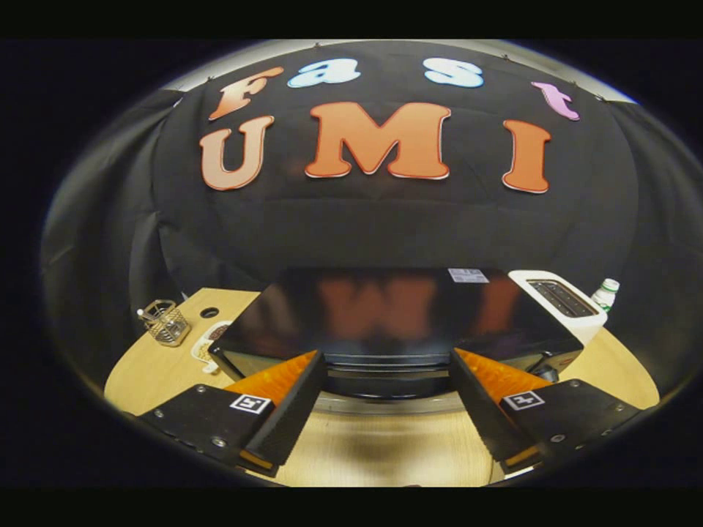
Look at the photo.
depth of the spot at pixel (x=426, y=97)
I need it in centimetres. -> 39.6cm
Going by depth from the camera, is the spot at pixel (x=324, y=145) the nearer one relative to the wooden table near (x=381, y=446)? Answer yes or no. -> no
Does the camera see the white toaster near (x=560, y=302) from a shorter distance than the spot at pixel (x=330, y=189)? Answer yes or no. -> yes
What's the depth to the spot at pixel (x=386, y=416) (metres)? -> 0.268m
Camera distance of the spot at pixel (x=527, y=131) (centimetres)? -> 37.6cm
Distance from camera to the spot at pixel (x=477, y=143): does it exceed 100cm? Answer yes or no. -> no
